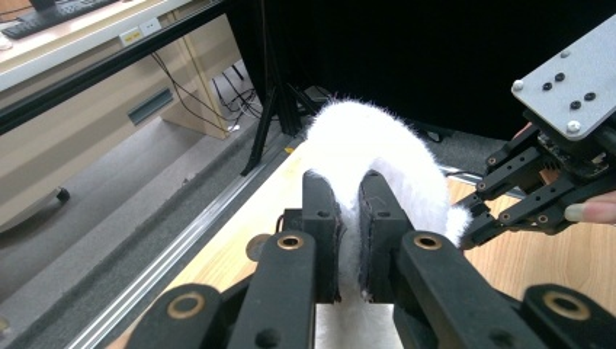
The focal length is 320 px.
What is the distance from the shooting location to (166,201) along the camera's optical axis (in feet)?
4.686

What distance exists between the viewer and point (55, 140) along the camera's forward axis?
1.080m

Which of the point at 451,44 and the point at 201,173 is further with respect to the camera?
the point at 201,173

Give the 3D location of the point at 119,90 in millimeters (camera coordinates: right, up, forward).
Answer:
(-718, 319, 1200)

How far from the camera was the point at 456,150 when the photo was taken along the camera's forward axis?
54.65 inches

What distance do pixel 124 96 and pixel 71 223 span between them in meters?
0.671

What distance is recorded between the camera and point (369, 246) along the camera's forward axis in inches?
3.21

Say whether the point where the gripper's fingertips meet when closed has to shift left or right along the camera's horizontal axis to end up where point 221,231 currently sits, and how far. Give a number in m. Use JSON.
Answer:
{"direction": "left", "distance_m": 0.149}

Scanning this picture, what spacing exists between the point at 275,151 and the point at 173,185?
1.678 feet

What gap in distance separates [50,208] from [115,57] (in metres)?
1.098

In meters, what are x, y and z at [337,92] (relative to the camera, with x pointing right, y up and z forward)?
(0.161, 0.424, 1.637)

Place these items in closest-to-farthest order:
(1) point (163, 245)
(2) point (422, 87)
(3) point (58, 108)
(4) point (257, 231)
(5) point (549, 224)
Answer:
(5) point (549, 224), (4) point (257, 231), (3) point (58, 108), (1) point (163, 245), (2) point (422, 87)

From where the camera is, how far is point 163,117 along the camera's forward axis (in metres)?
1.902

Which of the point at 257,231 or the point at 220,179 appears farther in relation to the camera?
the point at 220,179

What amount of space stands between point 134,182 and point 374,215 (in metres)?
1.720

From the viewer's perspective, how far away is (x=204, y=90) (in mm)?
1524

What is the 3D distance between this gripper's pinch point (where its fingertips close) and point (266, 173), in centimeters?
136.6

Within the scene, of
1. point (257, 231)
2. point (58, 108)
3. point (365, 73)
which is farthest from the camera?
point (365, 73)

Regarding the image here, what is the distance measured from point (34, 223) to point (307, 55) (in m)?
1.527

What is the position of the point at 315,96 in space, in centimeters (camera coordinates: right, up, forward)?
(5.2, 43.1, 175.8)

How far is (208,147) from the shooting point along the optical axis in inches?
65.54

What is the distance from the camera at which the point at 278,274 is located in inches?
2.38

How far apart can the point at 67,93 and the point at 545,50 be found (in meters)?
1.416

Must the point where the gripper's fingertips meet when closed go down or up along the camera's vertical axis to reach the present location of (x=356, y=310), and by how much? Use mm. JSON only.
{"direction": "down", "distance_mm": 36}

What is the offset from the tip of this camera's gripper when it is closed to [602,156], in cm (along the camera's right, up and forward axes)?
(16.5, 1.7, 7.4)

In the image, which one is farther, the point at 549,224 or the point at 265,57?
the point at 265,57

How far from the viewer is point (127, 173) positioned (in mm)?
1618
